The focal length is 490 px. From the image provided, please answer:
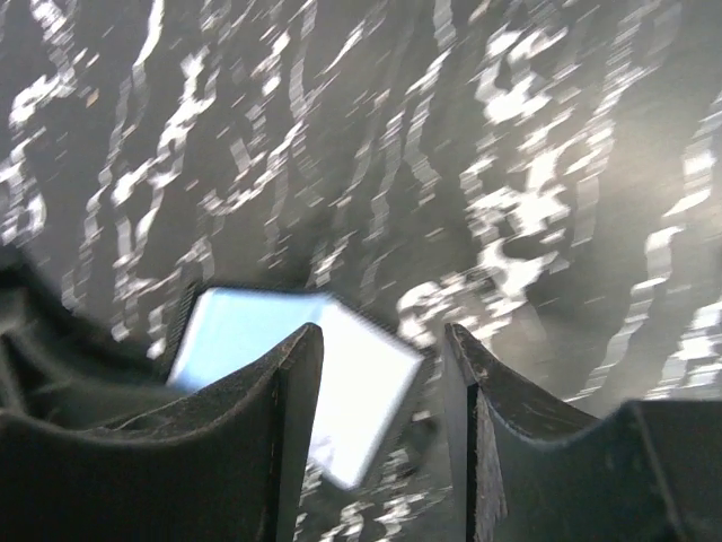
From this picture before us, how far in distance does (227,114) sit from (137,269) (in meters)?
0.125

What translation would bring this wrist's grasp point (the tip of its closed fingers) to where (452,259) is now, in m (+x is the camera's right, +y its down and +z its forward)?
(0.043, -0.025, 0.105)

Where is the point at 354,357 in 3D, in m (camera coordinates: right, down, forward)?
(-0.003, 0.050, 0.285)

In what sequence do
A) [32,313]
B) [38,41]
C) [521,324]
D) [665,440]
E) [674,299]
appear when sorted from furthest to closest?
[38,41] → [521,324] → [674,299] → [32,313] → [665,440]

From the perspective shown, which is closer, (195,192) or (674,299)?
(674,299)

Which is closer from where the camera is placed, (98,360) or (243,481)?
(243,481)

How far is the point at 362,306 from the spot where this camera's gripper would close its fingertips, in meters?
0.130

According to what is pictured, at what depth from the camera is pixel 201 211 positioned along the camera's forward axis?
0.317 metres

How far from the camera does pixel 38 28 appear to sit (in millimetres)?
354

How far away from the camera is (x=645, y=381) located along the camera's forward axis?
222 mm

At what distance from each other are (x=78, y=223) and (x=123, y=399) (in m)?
0.191

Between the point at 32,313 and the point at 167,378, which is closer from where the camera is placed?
the point at 32,313

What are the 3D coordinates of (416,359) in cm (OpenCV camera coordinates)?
(3.1, 4.9, 27.0)

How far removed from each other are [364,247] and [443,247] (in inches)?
1.78

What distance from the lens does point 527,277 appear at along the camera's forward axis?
24.0 centimetres

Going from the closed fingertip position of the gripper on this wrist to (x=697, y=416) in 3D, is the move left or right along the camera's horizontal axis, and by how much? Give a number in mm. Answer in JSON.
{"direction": "right", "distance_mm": 17}

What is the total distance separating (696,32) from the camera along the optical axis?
0.198m

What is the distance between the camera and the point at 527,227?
237 millimetres

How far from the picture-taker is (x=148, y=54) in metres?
0.318

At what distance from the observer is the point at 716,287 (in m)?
0.206

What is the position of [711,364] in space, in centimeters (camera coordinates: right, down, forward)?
(16.2, 4.3, 21.0)

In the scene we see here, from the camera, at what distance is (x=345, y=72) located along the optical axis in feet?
0.873

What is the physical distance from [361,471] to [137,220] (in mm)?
219

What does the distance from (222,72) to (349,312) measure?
0.525ft

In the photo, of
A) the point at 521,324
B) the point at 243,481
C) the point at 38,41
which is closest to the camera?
the point at 243,481

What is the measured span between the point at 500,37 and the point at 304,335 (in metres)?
0.183

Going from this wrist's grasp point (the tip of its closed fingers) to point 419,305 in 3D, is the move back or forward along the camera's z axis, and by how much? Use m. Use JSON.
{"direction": "forward", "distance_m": 0.116}
